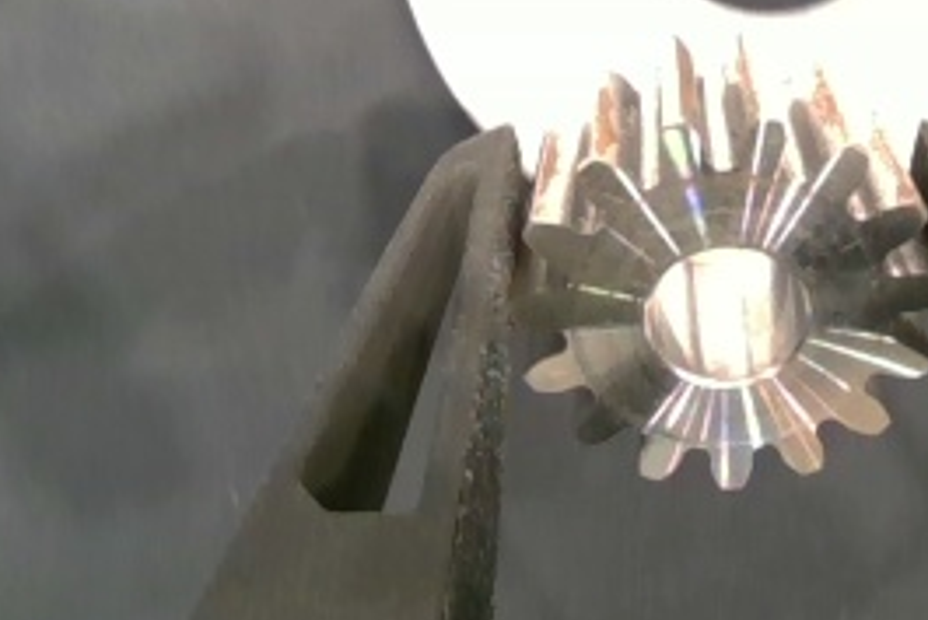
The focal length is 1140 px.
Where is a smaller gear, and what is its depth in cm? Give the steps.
Position in the image: (726, 218)
Endpoints: (707, 450), (756, 93)
Apparent size = √((756 - 707)² + (450 - 93)²) = 360 px
True size ≈ 3.7 cm
Depth = focal length × true size / apparent size = 1140 × 3.7 / 360 = 11.7 cm
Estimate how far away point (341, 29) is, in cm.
21.6
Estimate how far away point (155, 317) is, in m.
0.236
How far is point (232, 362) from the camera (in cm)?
23.9
